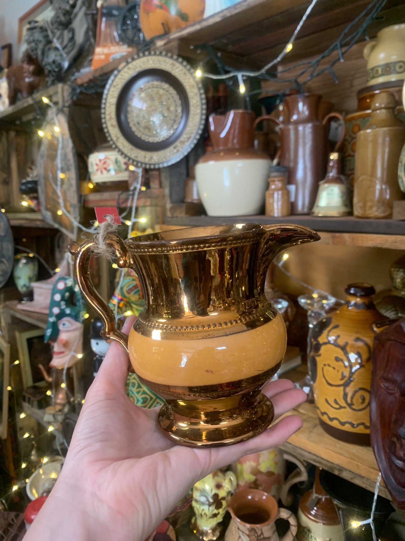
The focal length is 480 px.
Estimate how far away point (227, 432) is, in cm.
30.5
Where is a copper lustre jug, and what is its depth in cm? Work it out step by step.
Position in the image: (202, 325)
Opposite edges: (185, 230), (224, 444)
Apparent size = √((224 - 185)² + (444 - 230)²) = 218 px
Actual size ≈ 13.4 cm
Distance = focal length × actual size / apparent size = 480 × 13.4 / 218 = 29.5 cm
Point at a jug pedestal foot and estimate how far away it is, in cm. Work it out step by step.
Position in the image: (216, 419)
Opposite edges: (160, 426), (273, 413)
Apparent size = √((273 - 160)² + (426 - 413)²) = 114 px
Actual size ≈ 7.4 cm
Distance = focal length × actual size / apparent size = 480 × 7.4 / 114 = 31.2 cm
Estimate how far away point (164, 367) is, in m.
0.288
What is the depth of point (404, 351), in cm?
32.2
